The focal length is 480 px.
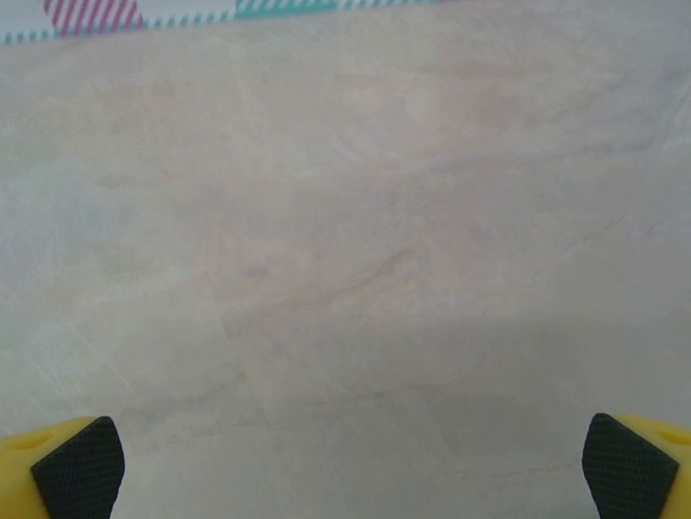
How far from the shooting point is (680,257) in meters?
0.210

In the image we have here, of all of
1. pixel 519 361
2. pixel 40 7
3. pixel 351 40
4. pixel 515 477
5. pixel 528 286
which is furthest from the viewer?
pixel 40 7

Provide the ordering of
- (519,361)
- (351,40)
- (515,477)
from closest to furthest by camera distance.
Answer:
(515,477)
(519,361)
(351,40)

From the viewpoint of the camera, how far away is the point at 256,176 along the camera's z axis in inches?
10.74

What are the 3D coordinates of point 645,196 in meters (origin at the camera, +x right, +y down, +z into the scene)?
(0.147, -0.031, 0.233)

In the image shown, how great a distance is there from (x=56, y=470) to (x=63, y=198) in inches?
9.82

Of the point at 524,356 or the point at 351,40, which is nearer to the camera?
the point at 524,356

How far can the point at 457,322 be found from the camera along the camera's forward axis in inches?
8.04

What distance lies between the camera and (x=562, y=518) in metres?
0.156

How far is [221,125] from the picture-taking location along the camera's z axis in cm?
30.6

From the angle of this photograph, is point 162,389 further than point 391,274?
No

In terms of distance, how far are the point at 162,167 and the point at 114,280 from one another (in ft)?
0.270

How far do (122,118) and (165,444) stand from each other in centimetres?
23.2

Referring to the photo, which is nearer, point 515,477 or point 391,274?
point 515,477

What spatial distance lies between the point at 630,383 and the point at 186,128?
28.1cm

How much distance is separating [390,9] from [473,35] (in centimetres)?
7.6

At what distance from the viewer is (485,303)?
0.208 meters

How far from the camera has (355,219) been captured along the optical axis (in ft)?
0.804

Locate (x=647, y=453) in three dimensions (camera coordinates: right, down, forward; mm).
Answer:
(48, 31, 74)

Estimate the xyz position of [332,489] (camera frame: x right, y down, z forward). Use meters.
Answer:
(-0.005, 0.082, 0.170)

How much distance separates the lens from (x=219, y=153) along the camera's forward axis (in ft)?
0.949

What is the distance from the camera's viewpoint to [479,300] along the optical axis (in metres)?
0.209

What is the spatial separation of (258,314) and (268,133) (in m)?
0.129
